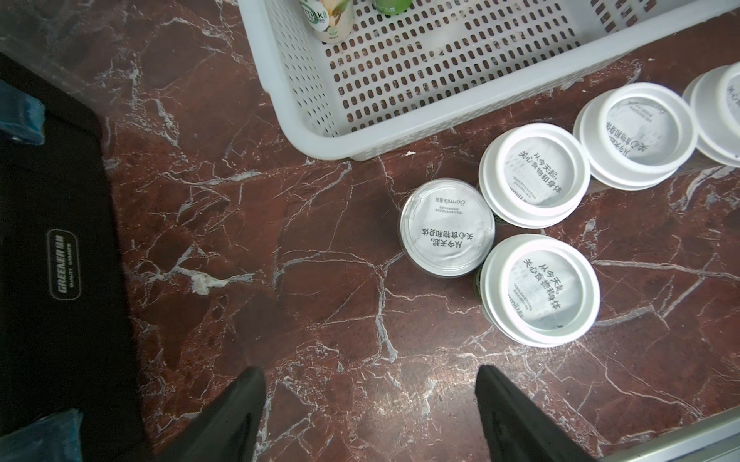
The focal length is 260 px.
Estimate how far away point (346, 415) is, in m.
0.238
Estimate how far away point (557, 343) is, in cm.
16.3
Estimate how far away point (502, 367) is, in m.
0.234
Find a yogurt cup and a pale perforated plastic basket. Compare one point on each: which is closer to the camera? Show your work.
Yogurt cup: pixel (445, 222), depth: about 20.4 cm
Pale perforated plastic basket: pixel (422, 69), depth: about 27.9 cm
Comparison: 20.4 < 27.9
Closer: yogurt cup
